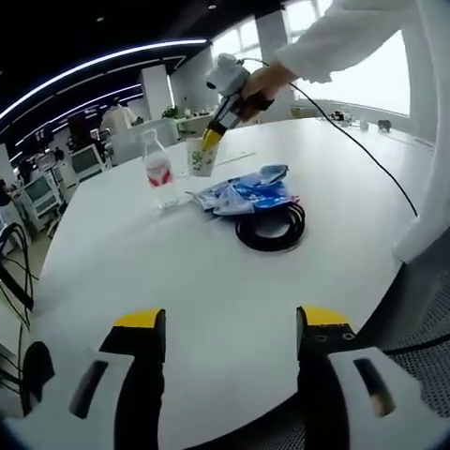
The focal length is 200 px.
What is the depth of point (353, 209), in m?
0.328
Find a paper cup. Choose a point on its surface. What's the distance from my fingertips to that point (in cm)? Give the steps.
Where the fingertips would meet: pixel (227, 299), depth ≈ 12.4 cm
Paper cup: pixel (201, 159), depth ≈ 39.5 cm
Ahead = object depth - fingertip depth = 39.5 - 12.4 = 27.1 cm
Right of the fingertips ≈ -6.0 cm
Down from the fingertips ≈ -18.1 cm
Distance = √(ahead² + right² + down²) = √(27.1² + (-6.0)² + (-18.1)²) = 33.1 cm
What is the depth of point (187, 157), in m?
0.405
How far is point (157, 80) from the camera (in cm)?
442.5
